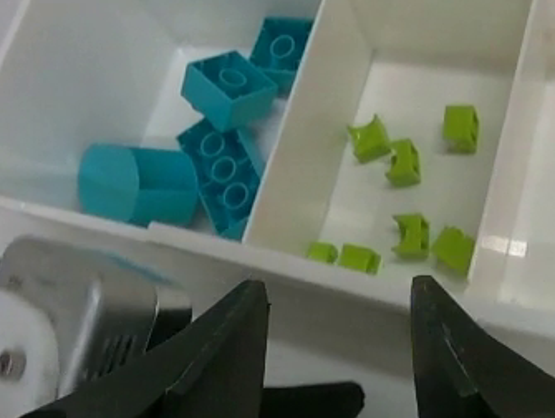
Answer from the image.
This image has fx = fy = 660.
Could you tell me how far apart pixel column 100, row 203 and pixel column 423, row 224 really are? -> 15 cm
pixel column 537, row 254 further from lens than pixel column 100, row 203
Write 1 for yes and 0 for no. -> 0
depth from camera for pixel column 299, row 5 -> 32 cm
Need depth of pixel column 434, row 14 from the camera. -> 28 cm
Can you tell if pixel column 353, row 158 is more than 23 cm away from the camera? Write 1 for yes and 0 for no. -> 1
